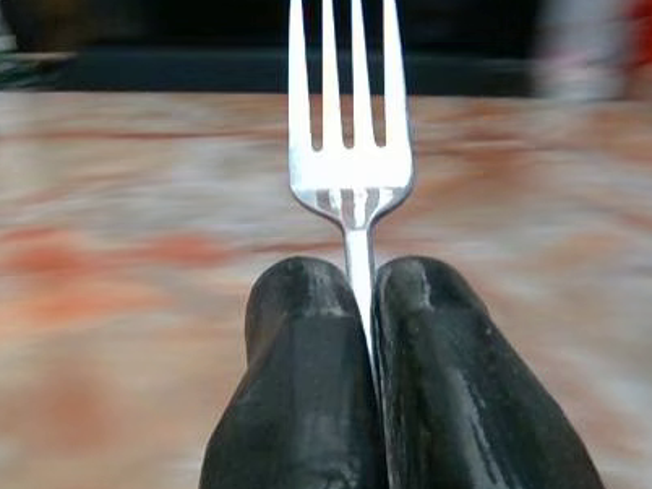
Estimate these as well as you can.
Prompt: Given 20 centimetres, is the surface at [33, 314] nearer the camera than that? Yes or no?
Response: No.

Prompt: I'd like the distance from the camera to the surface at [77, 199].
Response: Approximately 51.9 centimetres.

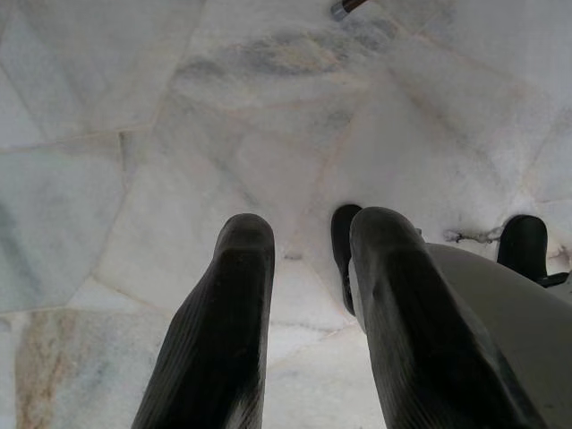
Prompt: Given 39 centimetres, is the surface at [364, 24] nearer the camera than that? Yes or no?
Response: No.

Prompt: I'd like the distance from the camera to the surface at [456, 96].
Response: Approximately 61.4 centimetres.

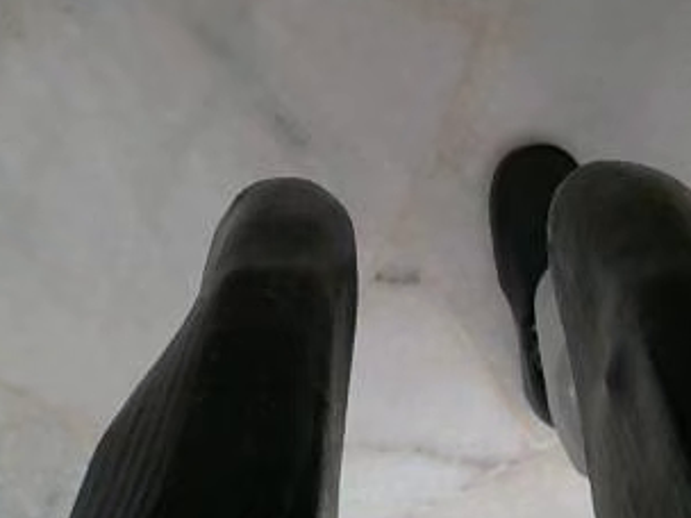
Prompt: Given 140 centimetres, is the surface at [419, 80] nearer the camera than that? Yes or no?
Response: Yes.

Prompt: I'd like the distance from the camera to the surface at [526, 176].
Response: Approximately 59.0 centimetres.

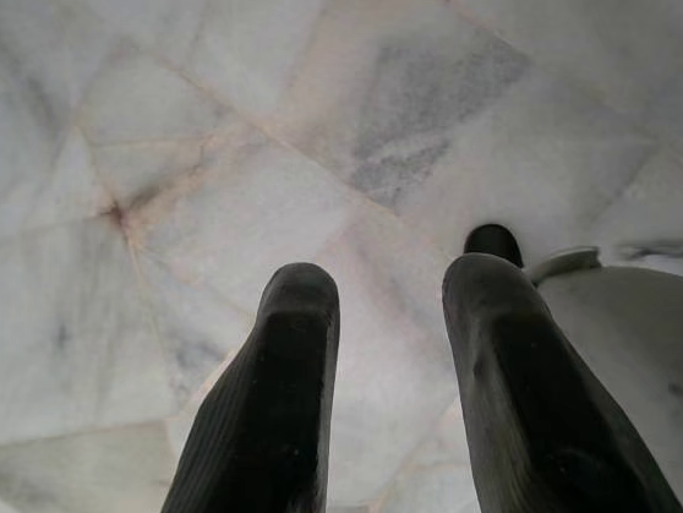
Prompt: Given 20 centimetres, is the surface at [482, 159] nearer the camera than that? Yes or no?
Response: No.

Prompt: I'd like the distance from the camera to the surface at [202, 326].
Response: Approximately 69.3 centimetres.

